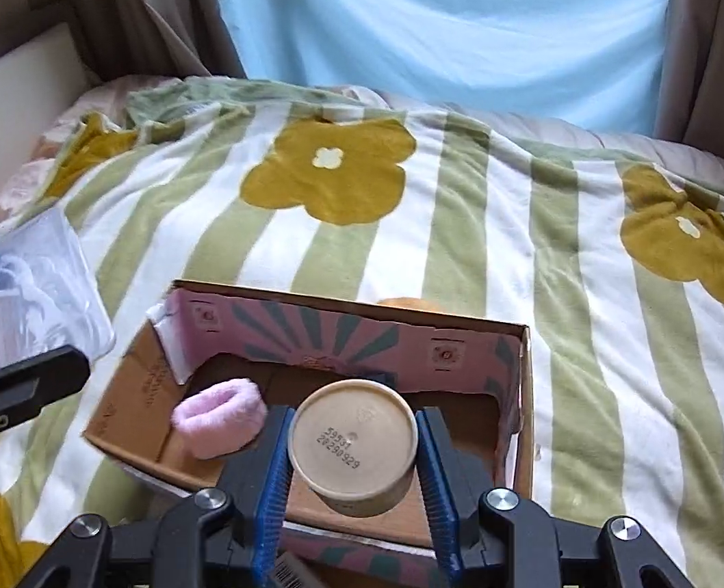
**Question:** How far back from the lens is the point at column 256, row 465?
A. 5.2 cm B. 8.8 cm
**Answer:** B

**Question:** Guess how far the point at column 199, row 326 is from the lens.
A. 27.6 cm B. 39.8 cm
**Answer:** B

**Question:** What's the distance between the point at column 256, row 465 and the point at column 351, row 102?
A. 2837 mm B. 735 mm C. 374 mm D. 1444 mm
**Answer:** B

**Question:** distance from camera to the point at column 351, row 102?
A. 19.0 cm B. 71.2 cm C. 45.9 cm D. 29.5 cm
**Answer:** B

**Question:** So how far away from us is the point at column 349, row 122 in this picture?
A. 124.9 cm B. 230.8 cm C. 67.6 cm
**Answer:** C

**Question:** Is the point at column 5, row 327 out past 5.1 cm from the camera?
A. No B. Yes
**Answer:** B

